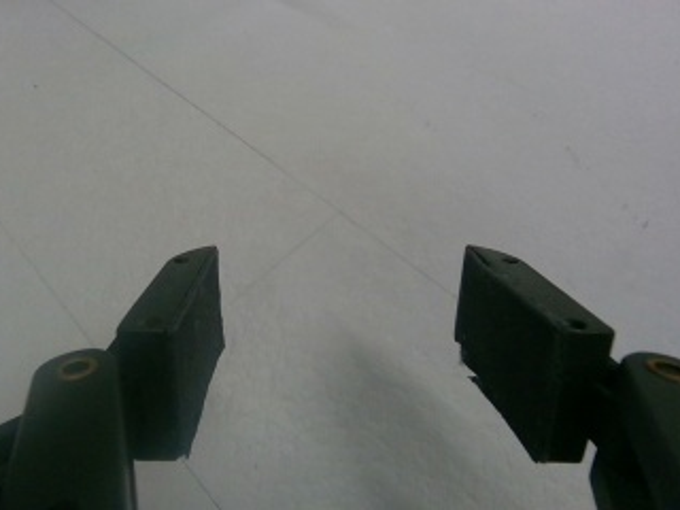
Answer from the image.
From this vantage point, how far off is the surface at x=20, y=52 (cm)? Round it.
22 cm
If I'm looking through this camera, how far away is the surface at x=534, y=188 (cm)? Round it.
18 cm
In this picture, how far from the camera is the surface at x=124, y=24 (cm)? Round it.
24 cm
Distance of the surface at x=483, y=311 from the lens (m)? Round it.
0.09 m
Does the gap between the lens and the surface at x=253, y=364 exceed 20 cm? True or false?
False
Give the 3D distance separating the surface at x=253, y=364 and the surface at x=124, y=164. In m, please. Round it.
0.10 m
